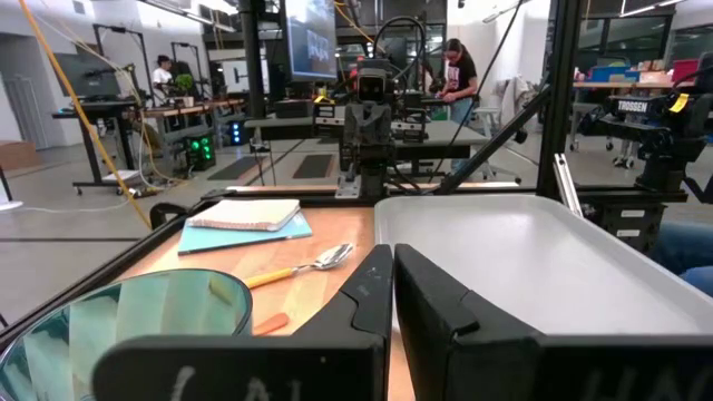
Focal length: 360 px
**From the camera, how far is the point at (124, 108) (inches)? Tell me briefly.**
The z-distance from the camera to the point at (124, 108) is 158.9 inches.

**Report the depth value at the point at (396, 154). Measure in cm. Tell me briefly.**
Measured from the camera, the point at (396, 154) is 75.9 centimetres away.

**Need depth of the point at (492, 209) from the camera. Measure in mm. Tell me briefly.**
The range from the camera to the point at (492, 209) is 704 millimetres.

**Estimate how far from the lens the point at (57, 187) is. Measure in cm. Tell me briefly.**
The point at (57, 187) is at a depth of 434.9 centimetres.

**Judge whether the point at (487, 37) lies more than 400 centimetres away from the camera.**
Yes.

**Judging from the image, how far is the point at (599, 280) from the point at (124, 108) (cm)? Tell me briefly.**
Going straight from the point at (599, 280) to the point at (124, 108) covers 479.7 centimetres.

